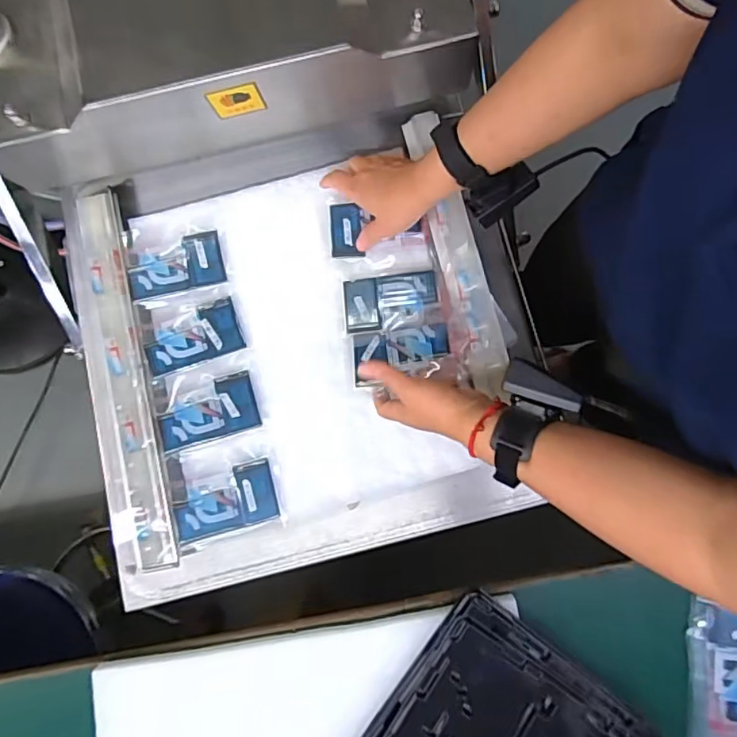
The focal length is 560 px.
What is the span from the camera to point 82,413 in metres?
1.383

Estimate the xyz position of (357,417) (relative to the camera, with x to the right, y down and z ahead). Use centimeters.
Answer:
(-1.1, 5.1, 62.8)

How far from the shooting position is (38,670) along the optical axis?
0.621 m

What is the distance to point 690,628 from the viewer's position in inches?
22.72

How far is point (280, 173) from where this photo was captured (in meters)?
0.653

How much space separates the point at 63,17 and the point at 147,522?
1.628ft

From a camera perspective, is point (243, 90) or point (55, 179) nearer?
point (243, 90)

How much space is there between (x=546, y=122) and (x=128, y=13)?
39.8 cm

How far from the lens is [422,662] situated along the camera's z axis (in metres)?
0.555

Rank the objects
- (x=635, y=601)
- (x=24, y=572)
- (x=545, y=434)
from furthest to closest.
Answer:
(x=24, y=572), (x=635, y=601), (x=545, y=434)

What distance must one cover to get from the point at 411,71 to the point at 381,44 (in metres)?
0.100

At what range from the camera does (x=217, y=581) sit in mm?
635

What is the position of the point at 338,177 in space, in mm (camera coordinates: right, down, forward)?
(-32, -207, 581)

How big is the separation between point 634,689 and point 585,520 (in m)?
0.256

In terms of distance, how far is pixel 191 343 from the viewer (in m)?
0.622

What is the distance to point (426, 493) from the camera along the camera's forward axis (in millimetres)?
627

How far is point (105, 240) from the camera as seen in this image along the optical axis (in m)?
0.621

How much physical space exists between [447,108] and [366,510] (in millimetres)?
471

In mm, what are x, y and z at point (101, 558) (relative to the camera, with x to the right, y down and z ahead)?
(-537, 375, 1207)

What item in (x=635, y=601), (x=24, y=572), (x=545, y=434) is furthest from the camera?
(x=24, y=572)

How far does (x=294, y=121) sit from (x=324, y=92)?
0.061 meters

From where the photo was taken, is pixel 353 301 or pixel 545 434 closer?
pixel 545 434
